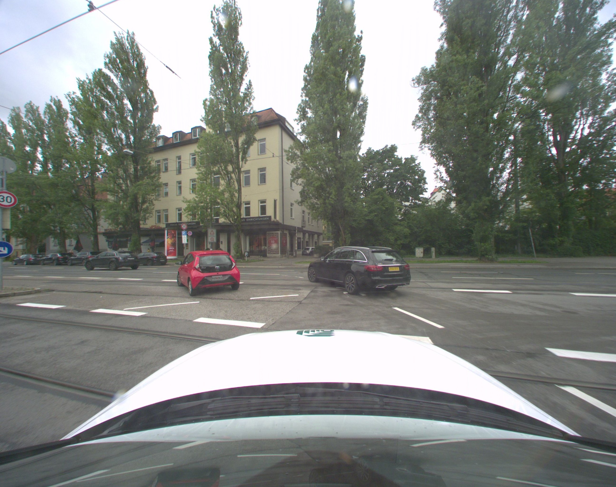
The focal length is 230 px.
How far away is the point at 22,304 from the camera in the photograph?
22.0 feet

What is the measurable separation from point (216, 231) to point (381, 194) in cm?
2001

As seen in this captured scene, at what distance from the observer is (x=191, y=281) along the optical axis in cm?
769

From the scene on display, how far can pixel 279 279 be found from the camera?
34.8 feet

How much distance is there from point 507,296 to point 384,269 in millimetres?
3567

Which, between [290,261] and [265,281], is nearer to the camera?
[265,281]

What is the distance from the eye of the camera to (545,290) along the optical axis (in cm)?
716

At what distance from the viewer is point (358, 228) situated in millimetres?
28112

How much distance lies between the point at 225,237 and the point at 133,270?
14.8 metres

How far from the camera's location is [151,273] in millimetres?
14546

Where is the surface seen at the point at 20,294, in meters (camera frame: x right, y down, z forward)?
(-10.66, 1.90, 8.40)

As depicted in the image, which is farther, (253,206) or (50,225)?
(50,225)

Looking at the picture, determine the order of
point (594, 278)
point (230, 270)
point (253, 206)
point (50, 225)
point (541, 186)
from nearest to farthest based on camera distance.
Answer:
1. point (230, 270)
2. point (594, 278)
3. point (541, 186)
4. point (253, 206)
5. point (50, 225)

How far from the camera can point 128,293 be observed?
8.29 m

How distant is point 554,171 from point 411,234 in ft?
42.9

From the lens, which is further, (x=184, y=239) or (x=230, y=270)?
(x=184, y=239)

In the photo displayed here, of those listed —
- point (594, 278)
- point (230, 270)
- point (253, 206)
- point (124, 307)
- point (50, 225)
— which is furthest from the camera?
point (50, 225)

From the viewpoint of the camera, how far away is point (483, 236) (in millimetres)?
17754

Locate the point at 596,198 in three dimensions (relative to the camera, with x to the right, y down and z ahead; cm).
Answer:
(2597, -389, 2106)

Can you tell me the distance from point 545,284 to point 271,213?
27.1 metres

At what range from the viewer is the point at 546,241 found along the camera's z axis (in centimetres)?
2173

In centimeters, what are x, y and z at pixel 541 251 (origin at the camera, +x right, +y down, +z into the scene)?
(2253, 90, 2272)

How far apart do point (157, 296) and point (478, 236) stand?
20.8 metres
